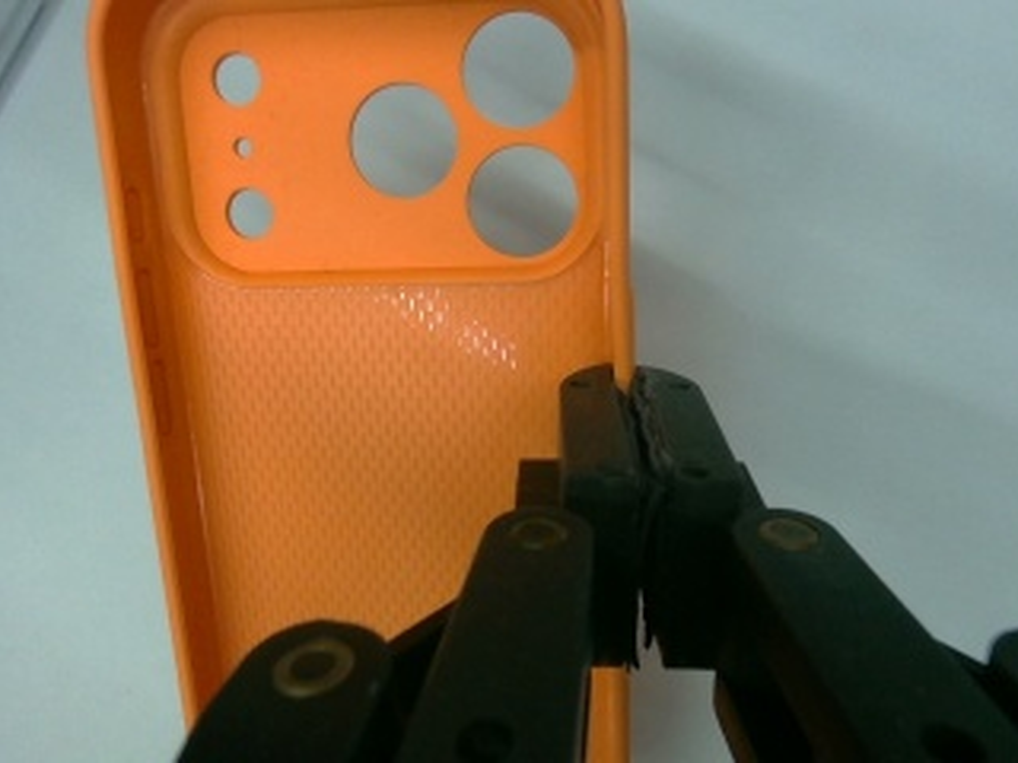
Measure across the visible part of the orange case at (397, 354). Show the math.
True size ≈ 6.4 cm
Endpoints: (132, 361), (631, 349)
Apparent size = √((631 − 132)² + (361 − 349)²) = 499 px
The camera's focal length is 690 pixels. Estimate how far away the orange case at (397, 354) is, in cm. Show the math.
Distance from the camera = focal length × true size / apparent size = 690 × 6.4 / 499 = 8.8 cm
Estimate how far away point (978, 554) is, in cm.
13.7
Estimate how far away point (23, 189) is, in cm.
17.0
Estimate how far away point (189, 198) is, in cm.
9.0
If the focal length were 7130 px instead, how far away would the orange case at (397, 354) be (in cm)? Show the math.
Distance from the camera = focal length × true size / apparent size = 7130 × 6.4 / 499 = 91.4 cm
